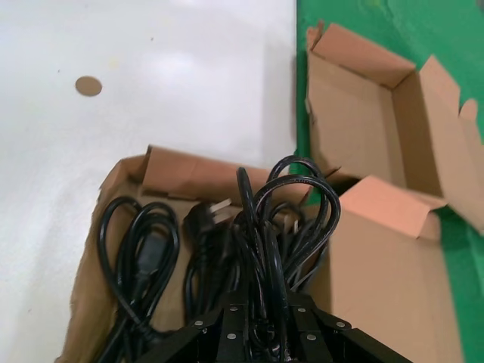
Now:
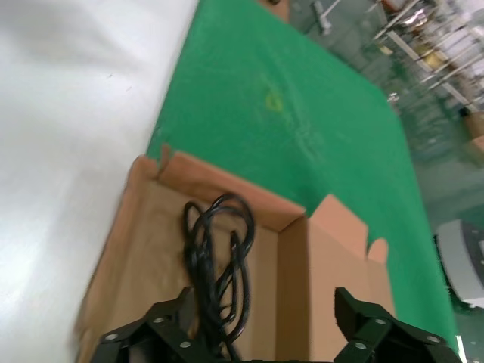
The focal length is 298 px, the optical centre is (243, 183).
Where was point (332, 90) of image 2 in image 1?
out of view
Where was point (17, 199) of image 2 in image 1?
[243, 60]
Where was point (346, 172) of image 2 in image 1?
[437, 52]
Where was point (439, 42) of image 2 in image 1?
out of view
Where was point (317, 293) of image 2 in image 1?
[432, 116]
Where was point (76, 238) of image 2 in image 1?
[278, 83]
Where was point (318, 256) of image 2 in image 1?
[429, 96]
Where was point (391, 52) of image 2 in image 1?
out of view
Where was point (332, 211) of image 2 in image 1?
[435, 69]
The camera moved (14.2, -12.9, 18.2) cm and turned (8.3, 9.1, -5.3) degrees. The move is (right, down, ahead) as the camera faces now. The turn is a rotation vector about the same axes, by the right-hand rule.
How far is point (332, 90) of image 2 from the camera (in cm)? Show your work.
Match in image 1: out of view, so can't triangulate
Estimated depth ≈ 65.4 cm
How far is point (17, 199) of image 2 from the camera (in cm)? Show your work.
Match in image 1: (243, 60)
Lens distortion: small
Without the rotation = (243, 60) rotated by (-8.3, -9.1, 5.3) degrees = (205, 105)
Parallax in x = 205 − 17 = 188 px
Pixels from centre = 205 − 243 = -38 px
Depth = (focal length × move right − pixels from centre × move ahead) ÷ parallax = (298 × 14.2 − (-38) × 18.2) ÷ 188 = (4231.6 − (-691.6)) ÷ 188 = 4923.2 ÷ 188 = 26.2 cm
